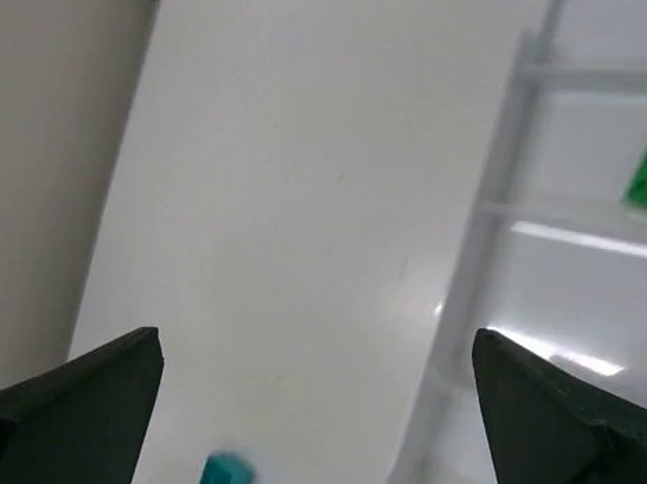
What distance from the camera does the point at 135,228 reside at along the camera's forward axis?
1.792 ft

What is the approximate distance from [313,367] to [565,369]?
0.171 meters

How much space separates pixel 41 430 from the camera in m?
0.090

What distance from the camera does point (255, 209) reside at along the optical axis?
0.449 m

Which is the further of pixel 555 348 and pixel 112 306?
pixel 112 306

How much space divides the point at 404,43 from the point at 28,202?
44.7 centimetres

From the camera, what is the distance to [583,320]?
0.283 metres

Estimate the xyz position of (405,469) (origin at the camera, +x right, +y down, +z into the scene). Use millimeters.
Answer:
(50, 138, 322)

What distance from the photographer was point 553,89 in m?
0.316

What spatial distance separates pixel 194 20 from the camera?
544 millimetres

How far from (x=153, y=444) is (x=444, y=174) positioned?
0.342m

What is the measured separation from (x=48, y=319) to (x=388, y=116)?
18.88 inches

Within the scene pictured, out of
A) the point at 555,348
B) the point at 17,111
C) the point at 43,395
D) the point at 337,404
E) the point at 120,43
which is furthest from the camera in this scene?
the point at 120,43

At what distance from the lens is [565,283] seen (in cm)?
29.3

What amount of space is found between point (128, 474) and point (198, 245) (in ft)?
1.200

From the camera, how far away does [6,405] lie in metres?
0.091

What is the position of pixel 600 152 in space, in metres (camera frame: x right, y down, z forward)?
(0.151, -0.049, 0.295)

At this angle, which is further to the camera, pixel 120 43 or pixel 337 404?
pixel 120 43

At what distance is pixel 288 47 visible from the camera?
45.8 centimetres

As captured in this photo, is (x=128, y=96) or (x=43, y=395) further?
(x=128, y=96)

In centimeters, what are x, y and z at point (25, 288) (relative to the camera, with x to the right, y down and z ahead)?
(-33.4, 5.3, 61.4)

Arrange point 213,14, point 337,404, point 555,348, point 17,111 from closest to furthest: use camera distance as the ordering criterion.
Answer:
point 555,348, point 337,404, point 213,14, point 17,111

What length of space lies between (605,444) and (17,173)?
642 millimetres
